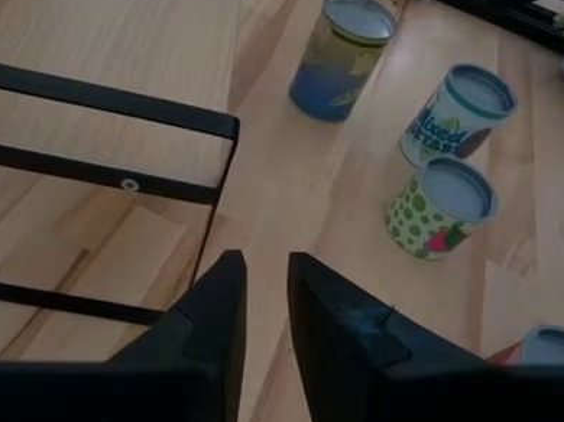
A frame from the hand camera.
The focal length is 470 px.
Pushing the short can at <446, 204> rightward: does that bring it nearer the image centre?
no
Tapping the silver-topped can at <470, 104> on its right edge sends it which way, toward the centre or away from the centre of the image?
toward the centre
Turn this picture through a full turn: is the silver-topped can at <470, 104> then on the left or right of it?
right
